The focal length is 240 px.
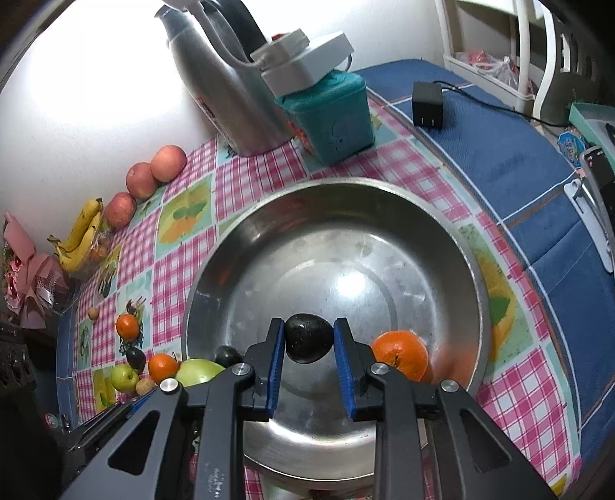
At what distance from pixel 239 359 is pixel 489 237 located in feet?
0.76

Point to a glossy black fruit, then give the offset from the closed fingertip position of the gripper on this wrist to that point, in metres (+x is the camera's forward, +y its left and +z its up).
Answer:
(308,339), offset (-0.018, 0.000, 0.000)

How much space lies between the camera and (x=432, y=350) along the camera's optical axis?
139mm

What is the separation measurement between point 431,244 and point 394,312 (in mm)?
56

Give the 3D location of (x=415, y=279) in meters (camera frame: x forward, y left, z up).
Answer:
(0.164, -0.082, -0.011)

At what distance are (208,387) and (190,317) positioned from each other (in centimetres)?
13.6

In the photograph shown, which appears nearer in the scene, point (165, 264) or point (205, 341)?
point (205, 341)

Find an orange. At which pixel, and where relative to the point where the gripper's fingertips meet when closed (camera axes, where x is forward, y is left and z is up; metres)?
(401, 354), offset (-0.010, -0.053, -0.015)

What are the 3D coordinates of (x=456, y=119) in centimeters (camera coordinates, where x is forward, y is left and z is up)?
(21.4, -19.3, 18.7)

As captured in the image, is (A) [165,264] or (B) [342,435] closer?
(B) [342,435]

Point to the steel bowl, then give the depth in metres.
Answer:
(477,285), 0.117 metres

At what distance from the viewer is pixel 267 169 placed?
0.28 metres

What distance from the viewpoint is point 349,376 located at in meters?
0.07

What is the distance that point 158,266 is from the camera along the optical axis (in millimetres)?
288

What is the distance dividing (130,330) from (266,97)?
0.34 meters

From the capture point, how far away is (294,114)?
18.6 centimetres

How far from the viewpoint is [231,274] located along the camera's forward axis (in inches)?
8.46

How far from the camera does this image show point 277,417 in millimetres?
158

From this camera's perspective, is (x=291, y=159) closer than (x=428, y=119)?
No

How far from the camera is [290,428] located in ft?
0.49
